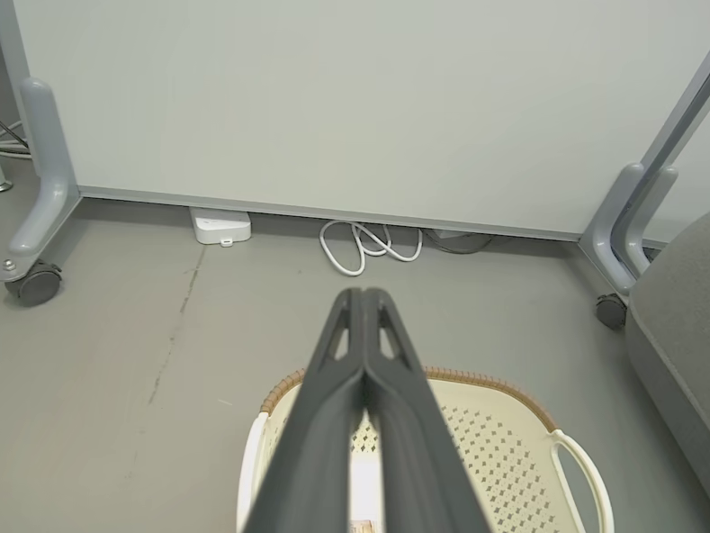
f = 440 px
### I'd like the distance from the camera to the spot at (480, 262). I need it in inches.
Roughly 34.3 inches

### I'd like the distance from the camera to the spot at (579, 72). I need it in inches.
Roughly 25.2 inches

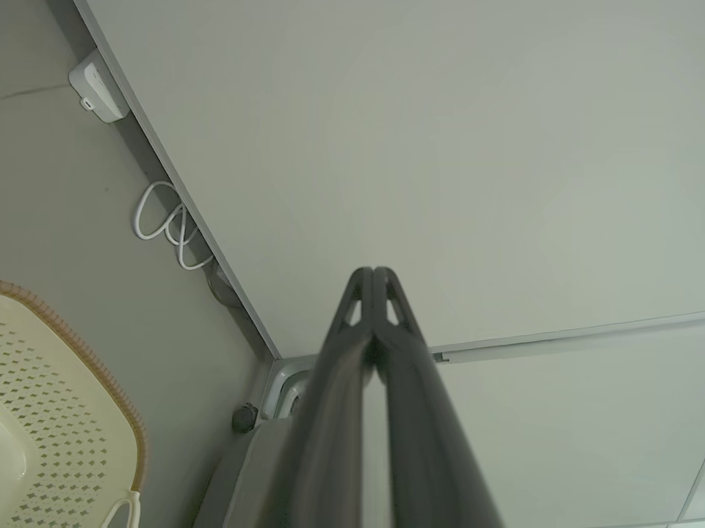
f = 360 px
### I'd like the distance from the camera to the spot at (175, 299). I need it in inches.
Roughly 29.6 inches

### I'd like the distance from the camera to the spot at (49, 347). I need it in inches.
Roughly 14.9 inches

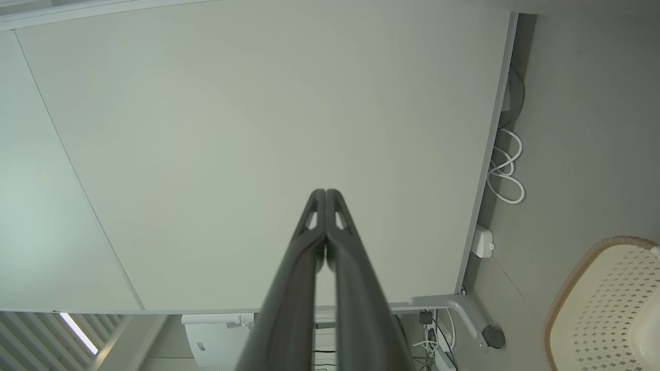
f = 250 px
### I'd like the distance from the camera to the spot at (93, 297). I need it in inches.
Roughly 36.2 inches

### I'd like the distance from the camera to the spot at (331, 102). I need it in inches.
Roughly 24.3 inches

